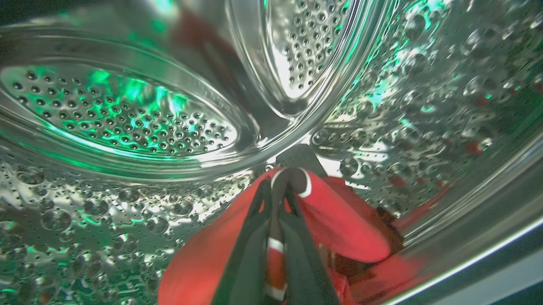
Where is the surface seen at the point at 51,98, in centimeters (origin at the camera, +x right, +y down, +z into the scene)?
(-23.0, -5.3, 20.2)

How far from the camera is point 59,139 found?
223 mm

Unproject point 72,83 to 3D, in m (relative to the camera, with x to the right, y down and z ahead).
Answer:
(-0.208, -0.068, 0.203)

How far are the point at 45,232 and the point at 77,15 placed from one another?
208 mm

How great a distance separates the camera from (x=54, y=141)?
220 mm

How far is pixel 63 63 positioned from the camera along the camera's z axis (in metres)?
0.192

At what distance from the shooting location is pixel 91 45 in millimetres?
194

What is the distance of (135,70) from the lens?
8.78 inches

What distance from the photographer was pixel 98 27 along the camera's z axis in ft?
0.610

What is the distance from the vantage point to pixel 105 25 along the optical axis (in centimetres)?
18.7

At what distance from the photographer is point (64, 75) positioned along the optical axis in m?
0.197

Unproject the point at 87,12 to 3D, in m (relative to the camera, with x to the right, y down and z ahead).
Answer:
(-0.168, -0.124, 0.174)

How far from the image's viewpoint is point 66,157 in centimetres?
23.1
